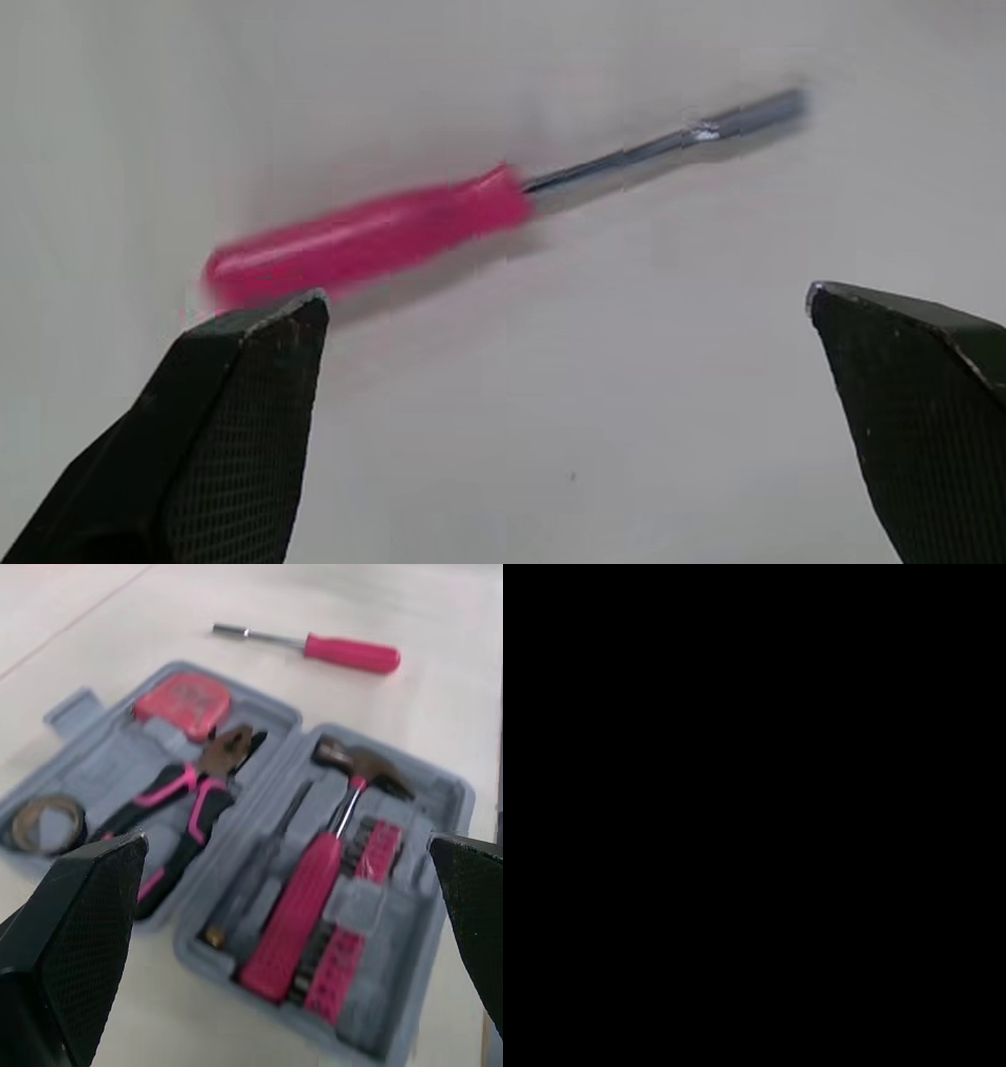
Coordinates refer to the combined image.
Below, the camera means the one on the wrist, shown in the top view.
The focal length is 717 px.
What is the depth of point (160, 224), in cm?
17.8
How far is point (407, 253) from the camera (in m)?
0.182
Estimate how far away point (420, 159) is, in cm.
18.6
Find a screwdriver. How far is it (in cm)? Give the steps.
Location: (472, 214)
Endpoints: (207, 288), (806, 110)
Span in the image = sqrt((806 - 207)^2 + (288 - 110)^2) = 625 px
Real span ≈ 16.6 cm
Distance from the camera = focal length * real span / span in the image = 717 * 16.6 / 625 = 19.0 cm
